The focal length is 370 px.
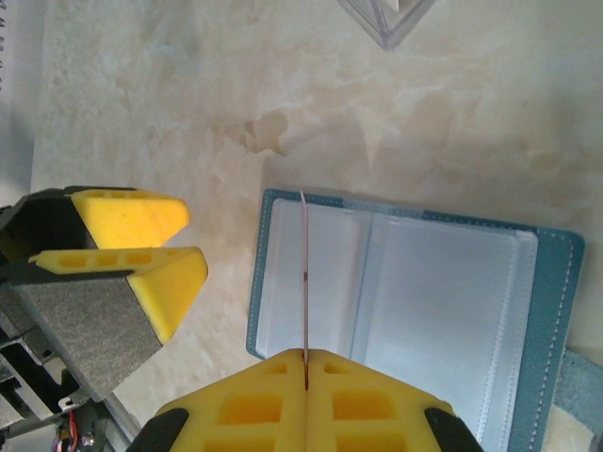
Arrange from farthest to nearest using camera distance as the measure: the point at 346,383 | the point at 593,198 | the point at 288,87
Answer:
1. the point at 288,87
2. the point at 593,198
3. the point at 346,383

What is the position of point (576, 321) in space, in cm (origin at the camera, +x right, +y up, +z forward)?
(9.6, -3.2, 12.8)

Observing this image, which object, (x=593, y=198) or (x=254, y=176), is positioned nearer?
(x=593, y=198)

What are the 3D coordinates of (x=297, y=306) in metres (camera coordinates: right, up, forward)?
(-0.002, -0.042, 0.202)

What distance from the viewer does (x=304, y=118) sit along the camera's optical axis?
21.2cm

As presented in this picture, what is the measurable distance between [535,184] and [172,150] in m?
0.26

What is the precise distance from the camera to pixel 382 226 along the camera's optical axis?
16.8 centimetres

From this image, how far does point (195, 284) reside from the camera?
0.16 m

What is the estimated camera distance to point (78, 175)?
1.456 ft

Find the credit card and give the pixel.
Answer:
[304,273]

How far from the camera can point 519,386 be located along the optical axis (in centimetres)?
13.3

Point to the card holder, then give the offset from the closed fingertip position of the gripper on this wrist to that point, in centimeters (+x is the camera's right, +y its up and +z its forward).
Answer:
(425,282), offset (5.1, 1.3, 6.2)

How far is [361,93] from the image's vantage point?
187 mm

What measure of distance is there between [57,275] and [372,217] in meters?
0.13

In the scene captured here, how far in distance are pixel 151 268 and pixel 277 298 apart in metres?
0.09

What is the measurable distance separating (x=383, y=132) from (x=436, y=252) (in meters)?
0.06

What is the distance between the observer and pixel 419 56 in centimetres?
16.7

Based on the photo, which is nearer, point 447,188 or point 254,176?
point 447,188

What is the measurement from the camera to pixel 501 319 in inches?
5.36
